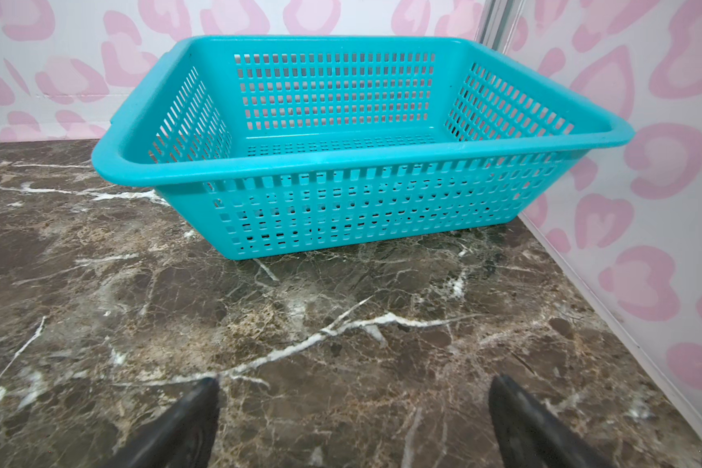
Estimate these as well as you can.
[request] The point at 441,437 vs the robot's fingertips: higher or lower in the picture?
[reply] In the picture, the point at 441,437 appears lower than the robot's fingertips.
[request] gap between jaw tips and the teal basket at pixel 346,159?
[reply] The separation between the fingertips and the teal basket at pixel 346,159 measures 10.3 cm.
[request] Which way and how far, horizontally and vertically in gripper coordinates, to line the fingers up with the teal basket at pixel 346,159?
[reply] In gripper coordinates, pointing the fingers straight at the teal basket at pixel 346,159 calls for a shift of 0.2 cm left and 5.4 cm up.
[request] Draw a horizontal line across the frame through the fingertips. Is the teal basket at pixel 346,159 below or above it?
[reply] The teal basket at pixel 346,159 appears above the fingertips in the frame.
